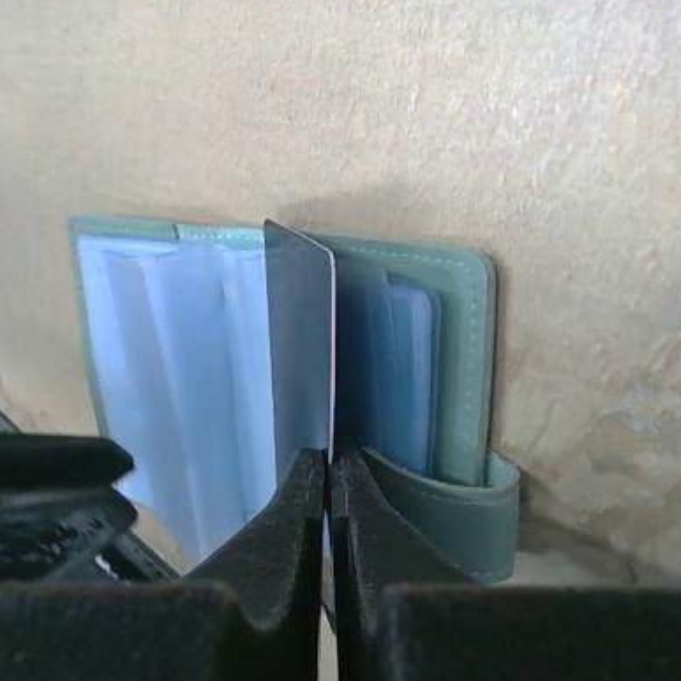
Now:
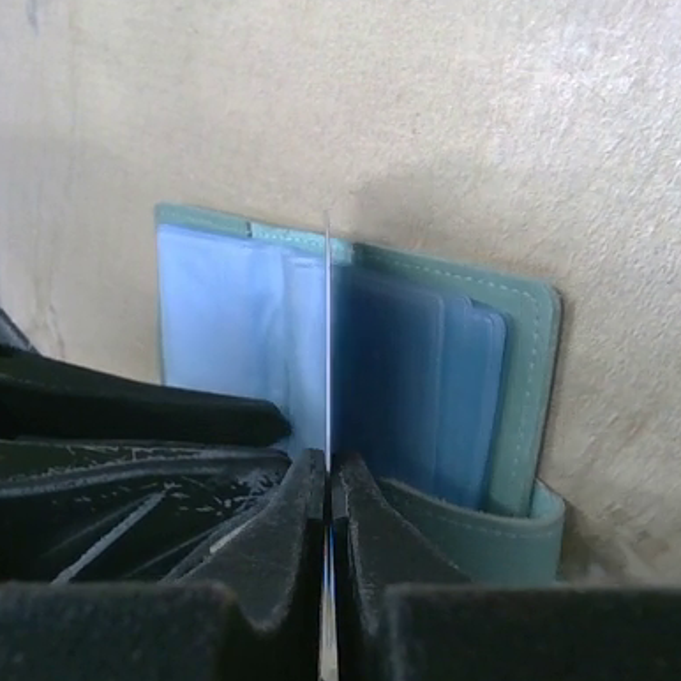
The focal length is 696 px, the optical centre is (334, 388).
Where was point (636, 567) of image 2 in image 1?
[535, 498]
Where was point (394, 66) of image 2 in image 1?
[264, 58]
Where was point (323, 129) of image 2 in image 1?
[210, 128]
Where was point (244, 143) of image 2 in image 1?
[141, 152]
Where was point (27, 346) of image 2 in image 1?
out of view
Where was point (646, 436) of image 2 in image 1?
[526, 372]
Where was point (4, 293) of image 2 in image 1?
out of view
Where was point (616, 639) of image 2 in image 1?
on the gripper
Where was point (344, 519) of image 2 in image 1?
on the gripper
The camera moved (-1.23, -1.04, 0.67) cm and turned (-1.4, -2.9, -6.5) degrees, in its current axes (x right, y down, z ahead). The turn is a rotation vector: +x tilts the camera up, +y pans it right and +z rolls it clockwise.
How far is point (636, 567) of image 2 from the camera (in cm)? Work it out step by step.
Match in image 1: (535, 498)
Lens distortion: small
Without the rotation = (535, 498) rotated by (1.4, 2.9, 6.5) degrees = (560, 507)
Disparity in x = 560 - 636 = -76 px
Pixels from centre = 560 - 334 = 226 px
Depth = (focal length · move right - pixels from centre · move ahead) / disparity = (696 · (-1.23) - 226 · 0.67) / (-76) = (-856.08 - 151.42) / (-76) = -1007.5 / (-76) = 13.3 cm
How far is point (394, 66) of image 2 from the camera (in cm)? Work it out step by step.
Match in image 1: (264, 58)
Lens distortion: small
Without the rotation = (264, 58) rotated by (1.4, 2.9, 6.5) degrees = (338, 34)
Disparity in x = 338 - 394 = -56 px
Pixels from centre = 338 - 334 = 4 px
Depth = (focal length · move right - pixels from centre · move ahead) / disparity = (696 · (-1.23) - 4 · 0.67) / (-56) = (-856.08 - 2.68) / (-56) = -858.76 / (-56) = 15.3 cm
